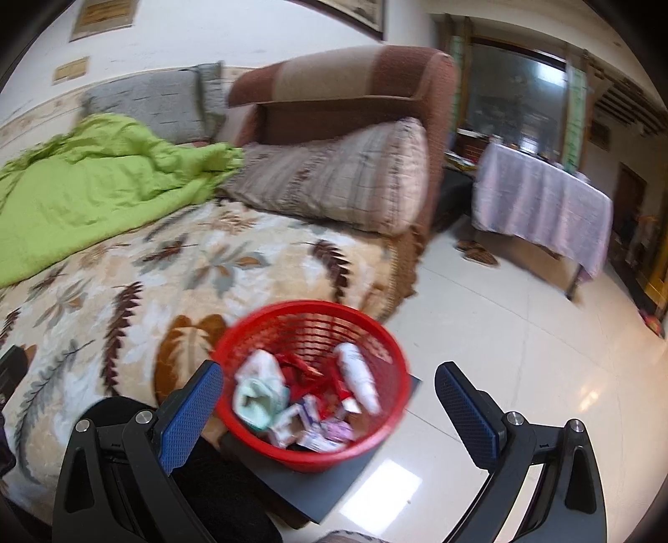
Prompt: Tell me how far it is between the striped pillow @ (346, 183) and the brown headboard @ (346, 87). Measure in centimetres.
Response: approximately 35.2 cm

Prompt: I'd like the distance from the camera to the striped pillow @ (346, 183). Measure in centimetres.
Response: approximately 51.5 cm

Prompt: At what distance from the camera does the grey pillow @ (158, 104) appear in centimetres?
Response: approximately 62.6 cm

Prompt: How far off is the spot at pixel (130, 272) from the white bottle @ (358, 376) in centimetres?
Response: approximately 43.6 cm

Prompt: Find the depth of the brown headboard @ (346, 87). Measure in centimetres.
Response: approximately 56.3 cm

